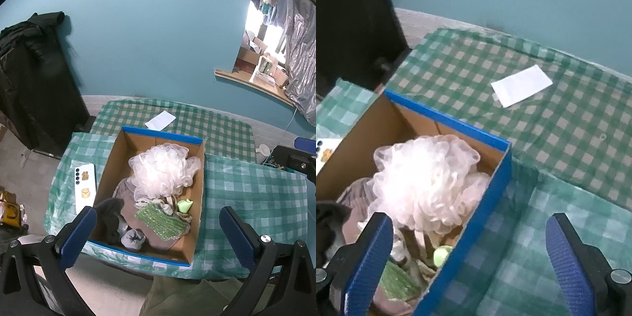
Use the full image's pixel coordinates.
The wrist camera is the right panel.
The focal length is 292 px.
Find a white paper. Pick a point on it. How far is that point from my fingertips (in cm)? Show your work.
Where the fingertips would meet: pixel (472, 225), depth ≈ 12.9 cm
White paper: pixel (521, 85), depth ≈ 97.1 cm
Ahead = object depth - fingertip depth = 97.1 - 12.9 = 84.2 cm
Right of the fingertips ≈ 17.4 cm
Down from the fingertips ≈ -23.9 cm
Distance = √(ahead² + right² + down²) = √(84.2² + 17.4² + (-23.9)²) = 89.2 cm
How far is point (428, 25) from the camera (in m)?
1.229
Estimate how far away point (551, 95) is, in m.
0.919
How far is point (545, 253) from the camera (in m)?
0.396
